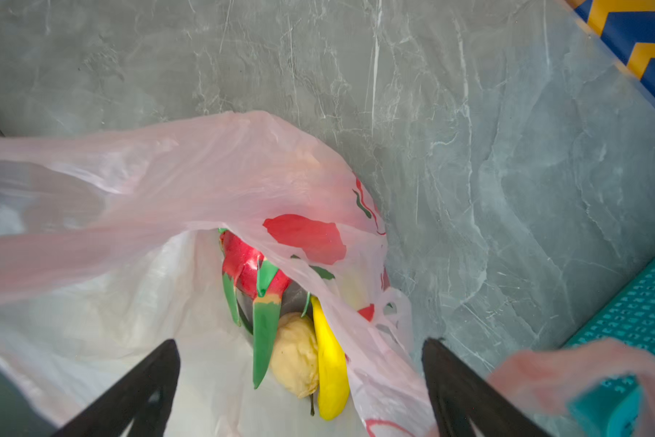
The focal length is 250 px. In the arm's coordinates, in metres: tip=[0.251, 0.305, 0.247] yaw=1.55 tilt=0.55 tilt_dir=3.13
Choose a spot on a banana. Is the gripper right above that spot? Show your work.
Banana: at (333, 395)
Where the gripper would land: (299, 266)
Error right in the image ≈ 0.037 m
Error up in the image ≈ -0.121 m
Image right, in the arm's axes = (cos(yaw), sin(yaw)) = (cos(1.55), sin(1.55)) = (0.021, 1.000)
Image up, in the arm's axes = (-sin(yaw), cos(yaw)) = (-1.000, 0.021)
Move = error right × image right + error up × image up = 0.037 × (0.021, 1.000) + (-0.121) × (-1.000, 0.021) = (0.122, 0.034) m
New position = tip + move = (0.251, 0.305) + (0.122, 0.034) = (0.373, 0.339) m
Length of the move = √(0.122² + 0.034²) = 0.127 m
Lined up (within 0.02 m)? 0.127 ≥ 0.02, so no
